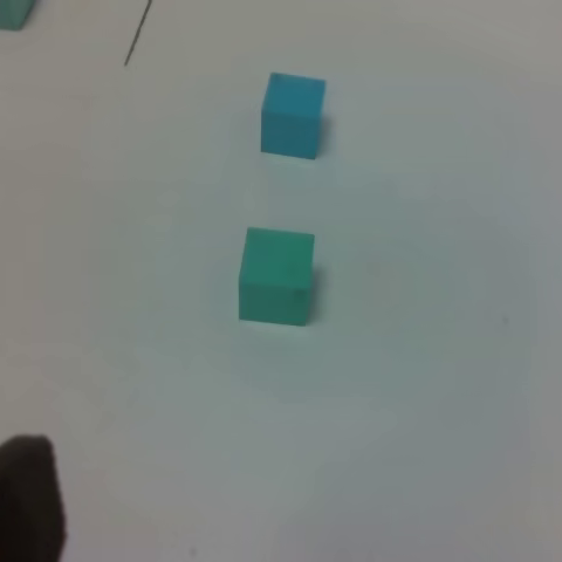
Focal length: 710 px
In this image, the green cube at pixel 276,275 sits on the gripper's left.
The along-axis distance from the fingertips to the blue cube at pixel 292,115 works out to 0.389 m.
From the viewpoint of this photo, the green cube at pixel 276,275 is 0.397 m away.
